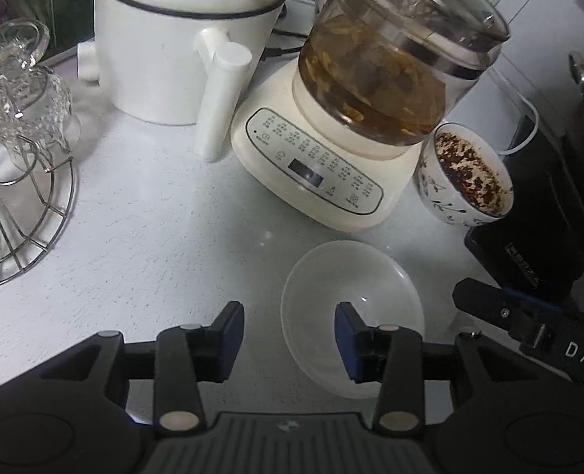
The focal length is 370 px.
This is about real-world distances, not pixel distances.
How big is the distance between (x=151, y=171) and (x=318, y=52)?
18.2 cm

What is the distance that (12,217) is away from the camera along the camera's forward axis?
0.24 metres

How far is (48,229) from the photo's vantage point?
9.96 inches

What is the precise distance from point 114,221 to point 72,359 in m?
0.23

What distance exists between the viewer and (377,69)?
0.894 ft

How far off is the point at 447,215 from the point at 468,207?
0.112 ft

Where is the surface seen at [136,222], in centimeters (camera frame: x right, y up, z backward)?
(-12.6, 1.1, -28.5)

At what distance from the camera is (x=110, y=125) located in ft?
1.02

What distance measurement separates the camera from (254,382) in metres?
0.27

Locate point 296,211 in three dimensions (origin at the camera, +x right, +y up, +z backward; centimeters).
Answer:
(0.4, 2.3, -34.3)

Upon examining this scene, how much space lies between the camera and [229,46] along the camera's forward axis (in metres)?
0.22

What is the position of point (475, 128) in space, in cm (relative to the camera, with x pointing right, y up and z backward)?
(29.5, 17.3, -53.0)

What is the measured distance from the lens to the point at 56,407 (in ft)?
0.18

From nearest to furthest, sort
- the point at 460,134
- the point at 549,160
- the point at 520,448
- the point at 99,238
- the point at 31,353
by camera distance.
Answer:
1. the point at 520,448
2. the point at 31,353
3. the point at 99,238
4. the point at 460,134
5. the point at 549,160

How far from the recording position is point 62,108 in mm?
223

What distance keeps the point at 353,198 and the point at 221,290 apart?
0.14 m

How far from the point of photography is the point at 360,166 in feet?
1.13

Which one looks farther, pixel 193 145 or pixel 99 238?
pixel 193 145

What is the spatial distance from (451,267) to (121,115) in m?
0.38

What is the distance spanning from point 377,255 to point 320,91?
153 millimetres

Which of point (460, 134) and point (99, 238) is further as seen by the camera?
point (460, 134)

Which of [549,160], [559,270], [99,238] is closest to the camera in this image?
[99,238]

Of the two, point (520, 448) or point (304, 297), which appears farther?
point (304, 297)
